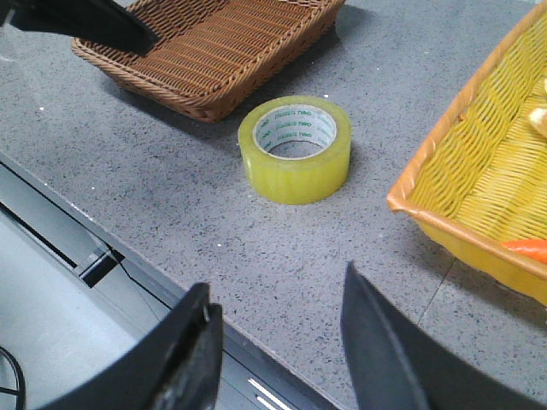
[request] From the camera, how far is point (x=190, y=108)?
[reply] 45.0 centimetres
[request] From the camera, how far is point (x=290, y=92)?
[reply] 52.3 centimetres
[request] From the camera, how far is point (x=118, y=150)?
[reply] 48.2 centimetres
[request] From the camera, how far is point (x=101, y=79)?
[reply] 58.0 centimetres
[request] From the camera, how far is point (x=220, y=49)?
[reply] 57.9 centimetres
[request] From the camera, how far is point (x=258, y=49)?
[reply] 56.9 centimetres
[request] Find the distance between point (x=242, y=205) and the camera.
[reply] 41.4 centimetres
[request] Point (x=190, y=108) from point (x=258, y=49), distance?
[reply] 17.2 centimetres
